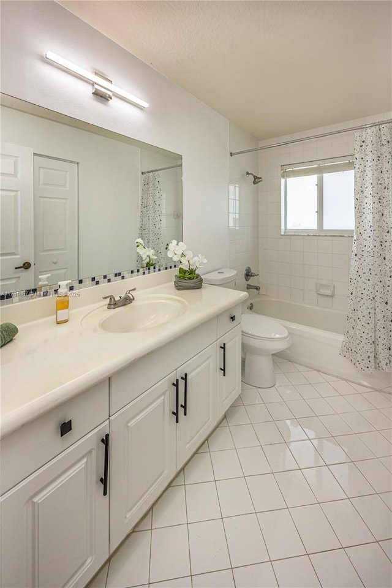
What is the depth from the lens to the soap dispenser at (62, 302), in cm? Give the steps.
Opposite edges: (63, 280), (61, 324)
Physical span across the view ≈ 18.5 cm
Apparent span = √((63 - 61)² + (324 - 280)²) = 44 px
Focal length ≈ 280 px
Distance from the camera = focal length · physical span / apparent span = 280 · 18.5 / 44 = 117.7 cm
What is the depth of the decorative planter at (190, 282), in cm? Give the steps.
Opposite edges: (173, 283), (202, 282)
Physical span across the view ≈ 18.9 cm
Apparent span = √((202 - 173)² + (283 - 282)²) = 29 px
Distance from the camera = focal length · physical span / apparent span = 280 · 18.9 / 29 = 182.5 cm
